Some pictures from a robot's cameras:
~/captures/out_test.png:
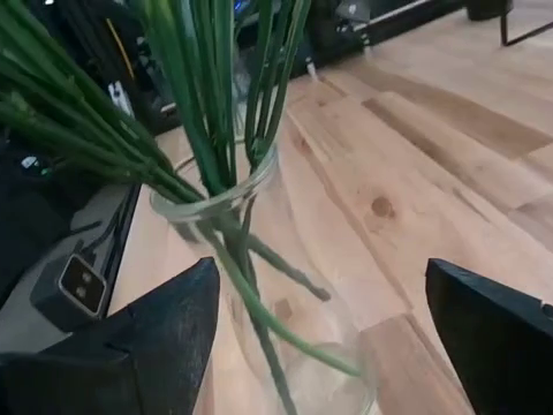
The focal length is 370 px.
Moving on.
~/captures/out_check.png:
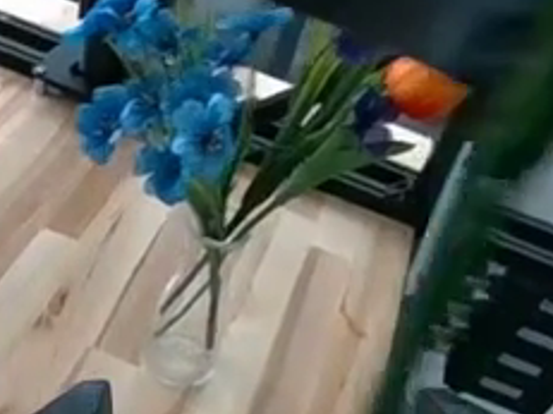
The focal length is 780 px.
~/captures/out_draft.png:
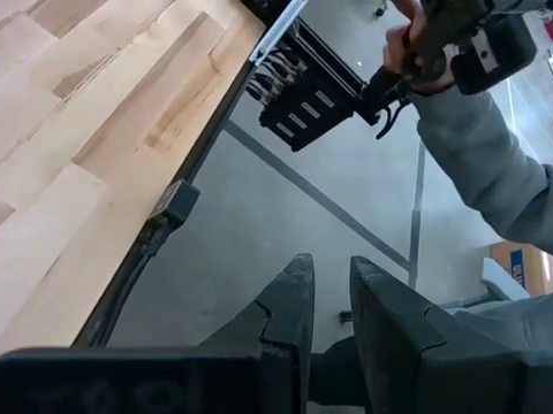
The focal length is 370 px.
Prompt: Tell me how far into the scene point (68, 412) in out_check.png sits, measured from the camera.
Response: 3.5in

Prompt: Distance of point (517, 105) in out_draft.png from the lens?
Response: 167.7in

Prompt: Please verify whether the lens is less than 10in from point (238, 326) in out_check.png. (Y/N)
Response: N

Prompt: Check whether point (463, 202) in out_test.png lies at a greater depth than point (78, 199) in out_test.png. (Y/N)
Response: N

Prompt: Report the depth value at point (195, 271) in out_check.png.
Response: 21.0in

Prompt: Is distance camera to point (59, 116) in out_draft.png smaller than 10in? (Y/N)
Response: N

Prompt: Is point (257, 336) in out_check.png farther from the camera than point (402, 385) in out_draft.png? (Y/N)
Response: Y

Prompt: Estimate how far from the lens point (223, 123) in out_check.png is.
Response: 13.6in

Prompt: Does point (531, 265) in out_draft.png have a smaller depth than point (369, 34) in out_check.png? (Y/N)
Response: N

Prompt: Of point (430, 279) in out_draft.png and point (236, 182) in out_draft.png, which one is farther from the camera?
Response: Point (430, 279) in out_draft.png

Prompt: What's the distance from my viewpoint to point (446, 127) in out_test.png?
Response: 14.4in

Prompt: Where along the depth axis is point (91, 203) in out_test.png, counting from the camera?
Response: 109.1in

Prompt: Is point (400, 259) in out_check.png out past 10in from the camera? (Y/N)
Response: Y

